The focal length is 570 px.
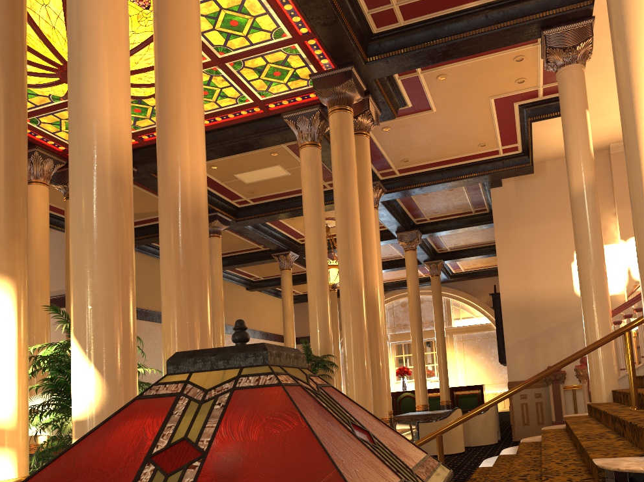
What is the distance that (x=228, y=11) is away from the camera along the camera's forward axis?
7813 mm

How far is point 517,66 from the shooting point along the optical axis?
9266mm

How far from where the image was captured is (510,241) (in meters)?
13.0

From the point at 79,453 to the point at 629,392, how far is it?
5.95 metres

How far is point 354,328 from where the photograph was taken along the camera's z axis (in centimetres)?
765

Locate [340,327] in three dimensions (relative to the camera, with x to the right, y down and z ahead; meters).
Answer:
(0.89, 3.96, 25.84)

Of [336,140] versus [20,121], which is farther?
[336,140]

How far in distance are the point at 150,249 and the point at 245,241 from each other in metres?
2.76

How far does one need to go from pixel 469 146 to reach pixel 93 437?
1212cm

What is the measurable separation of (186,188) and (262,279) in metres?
18.4

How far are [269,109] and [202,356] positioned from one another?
999 centimetres

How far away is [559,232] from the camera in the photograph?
498 inches

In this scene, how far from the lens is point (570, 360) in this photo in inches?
194

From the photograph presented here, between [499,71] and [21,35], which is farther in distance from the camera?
[499,71]

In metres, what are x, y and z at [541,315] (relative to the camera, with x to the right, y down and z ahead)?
(4.95, 1.63, 12.33)

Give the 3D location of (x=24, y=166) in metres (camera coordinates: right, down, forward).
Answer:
(-1.94, -0.46, 4.00)

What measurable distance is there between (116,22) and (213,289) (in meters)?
10.2

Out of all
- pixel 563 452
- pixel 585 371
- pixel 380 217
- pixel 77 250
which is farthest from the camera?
pixel 380 217

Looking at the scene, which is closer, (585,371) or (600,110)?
(585,371)

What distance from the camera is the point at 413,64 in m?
8.54

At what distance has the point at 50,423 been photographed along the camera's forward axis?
147 inches

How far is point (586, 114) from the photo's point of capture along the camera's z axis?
7584mm

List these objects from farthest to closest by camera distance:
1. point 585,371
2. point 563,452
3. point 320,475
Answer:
point 585,371, point 563,452, point 320,475
